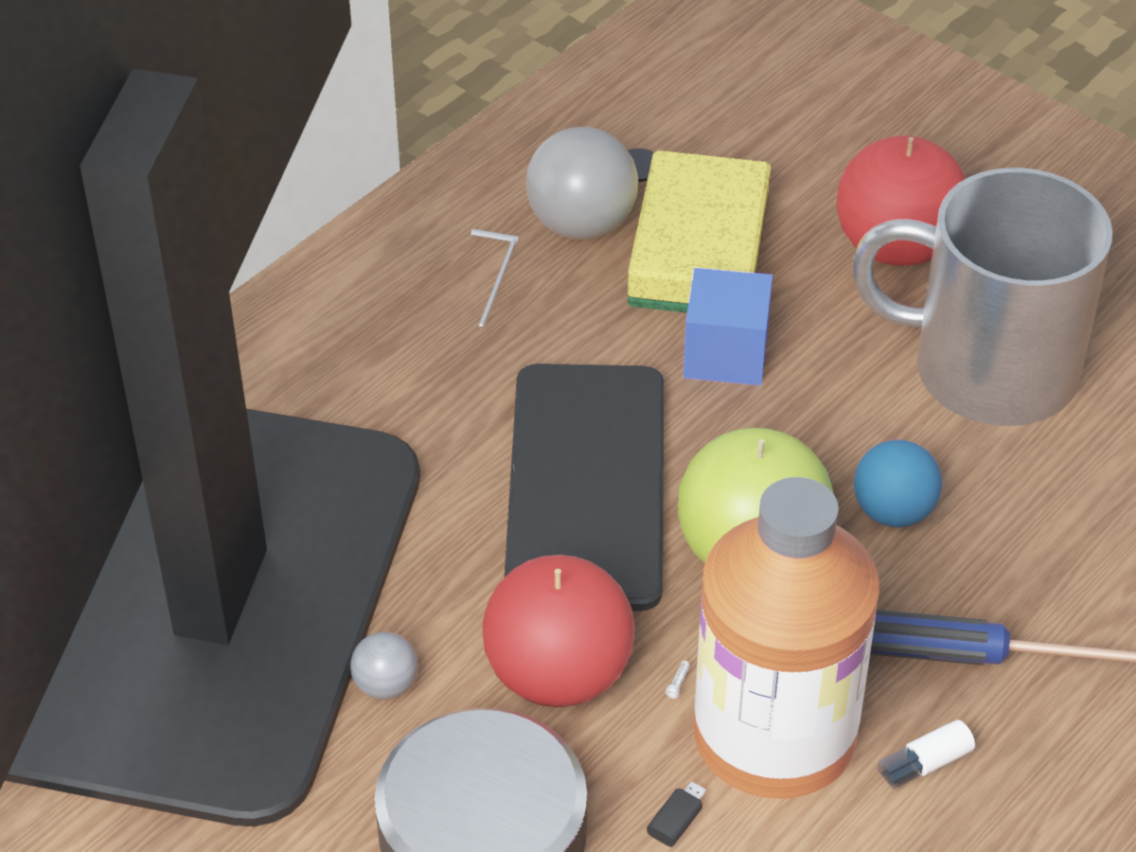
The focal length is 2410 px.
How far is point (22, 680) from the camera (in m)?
0.878
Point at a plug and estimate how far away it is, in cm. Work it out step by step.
Position in the image: (927, 754)
Opposite edges: (882, 776), (970, 732)
Size in pixels = sqrt((970 - 882)^2 + (776 - 732)^2) = 98 px
Real size ≈ 4.3 cm
Distance = focal length * real size / size in pixels = 2410 * 4.3 / 98 = 105.7 cm
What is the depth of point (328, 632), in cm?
104.7
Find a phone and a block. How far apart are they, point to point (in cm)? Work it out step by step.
Phone: at (590, 471), depth ≈ 111.3 cm
Block: at (727, 326), depth ≈ 113.5 cm
Offset across the image ≈ 9.4 cm
Depth offset = 113.5 - 111.3 = 2.2 cm
Distance = sqrt(offset across the image^2 + depth offset^2) = sqrt(9.4^2 + 2.2^2) = 9.7 cm
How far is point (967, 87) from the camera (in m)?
1.312
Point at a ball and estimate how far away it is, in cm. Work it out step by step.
Position in the image: (897, 483)
Opposite edges: (858, 464), (936, 503)
Size in pixels = sqrt((936 - 858)^2 + (503 - 464)^2) = 87 px
Real size ≈ 3.9 cm
Distance = focal length * real size / size in pixels = 2410 * 3.9 / 87 = 108.0 cm
